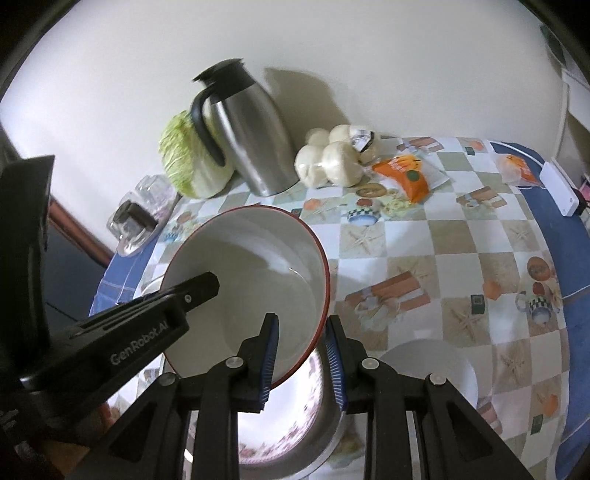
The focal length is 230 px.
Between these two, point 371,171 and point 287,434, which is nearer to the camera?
point 287,434

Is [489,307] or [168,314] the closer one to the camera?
[168,314]

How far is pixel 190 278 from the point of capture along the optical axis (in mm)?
150

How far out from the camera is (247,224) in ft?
0.478

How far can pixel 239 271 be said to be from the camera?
0.559 ft

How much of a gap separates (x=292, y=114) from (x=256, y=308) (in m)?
0.427

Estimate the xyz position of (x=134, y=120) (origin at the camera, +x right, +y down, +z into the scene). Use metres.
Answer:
(-0.465, -0.396, 0.420)

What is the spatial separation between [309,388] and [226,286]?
0.124 meters

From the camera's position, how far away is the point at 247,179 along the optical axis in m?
0.425

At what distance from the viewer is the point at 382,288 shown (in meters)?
0.265

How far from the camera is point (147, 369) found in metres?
0.302

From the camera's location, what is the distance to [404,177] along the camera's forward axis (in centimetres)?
30.4

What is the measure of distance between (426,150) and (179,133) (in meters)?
0.492

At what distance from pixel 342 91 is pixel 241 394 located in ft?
1.605

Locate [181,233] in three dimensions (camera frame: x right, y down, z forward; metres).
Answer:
(-0.271, -0.061, 0.471)

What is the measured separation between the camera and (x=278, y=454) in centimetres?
14.7

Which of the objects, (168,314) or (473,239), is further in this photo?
(473,239)
